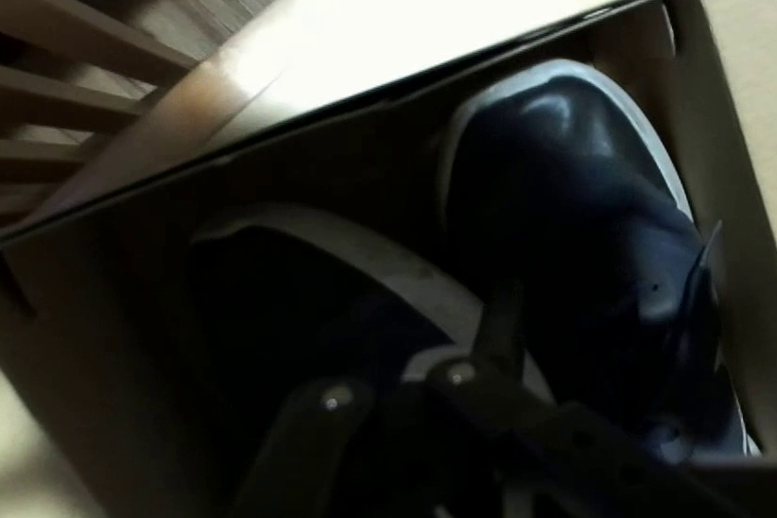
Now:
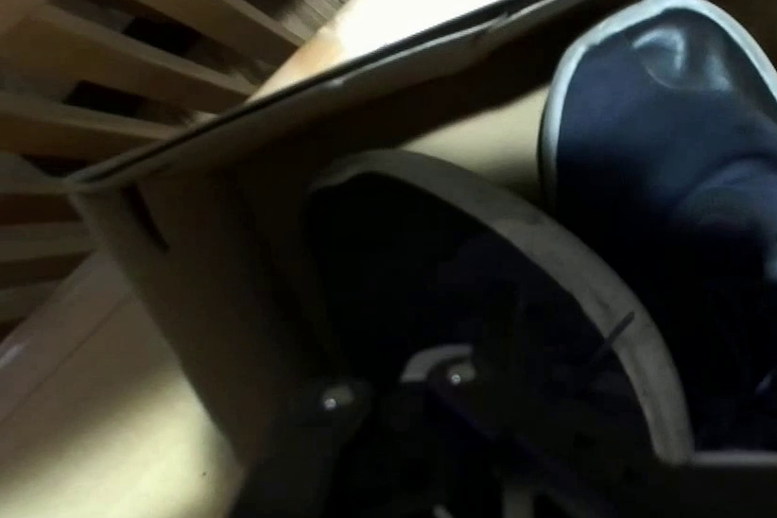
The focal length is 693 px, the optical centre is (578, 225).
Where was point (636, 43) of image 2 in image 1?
[524, 109]
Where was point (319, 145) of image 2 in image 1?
[200, 184]
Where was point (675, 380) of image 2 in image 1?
hidden
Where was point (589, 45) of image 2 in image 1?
[479, 108]
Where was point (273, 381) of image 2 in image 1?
[152, 437]
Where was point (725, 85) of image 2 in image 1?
[607, 150]
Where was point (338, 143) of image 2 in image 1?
[222, 182]
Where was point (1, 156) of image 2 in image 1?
out of view
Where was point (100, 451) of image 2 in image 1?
out of view
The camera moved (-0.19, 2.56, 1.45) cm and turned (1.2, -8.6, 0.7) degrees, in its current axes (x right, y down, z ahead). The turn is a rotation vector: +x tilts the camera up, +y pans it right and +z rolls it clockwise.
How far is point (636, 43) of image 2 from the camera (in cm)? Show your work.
Match in image 1: (524, 109)
Lens distortion: small
Corrected for the turn = (524, 109) rotated by (-1.2, 8.6, -0.7) degrees = (627, 124)
Disparity in y = 124 − 43 = 81 px
Pixels from centre = 124 − 225 = -101 px
Depth = (focal length × move down − pixels from centre × move ahead) ÷ disparity = (693 × 2.56 − (-101) × 1.45) ÷ 81 = (1774.08 − (-146.45)) ÷ 81 = 1920.53 ÷ 81 = 23.7 cm
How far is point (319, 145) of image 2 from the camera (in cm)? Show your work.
Match in image 1: (200, 184)
Lens distortion: small
Corrected for the turn = (200, 184) rotated by (-1.2, 8.6, -0.7) degrees = (326, 204)
Disparity in y = 204 − 145 = 59 px
Pixels from centre = 204 − 225 = -21 px
Depth = (focal length × move down − pixels from centre × move ahead) ÷ disparity = (693 × 2.56 − (-21) × 1.45) ÷ 59 = (1774.08 − (-30.45)) ÷ 59 = 1804.53 ÷ 59 = 30.6 cm
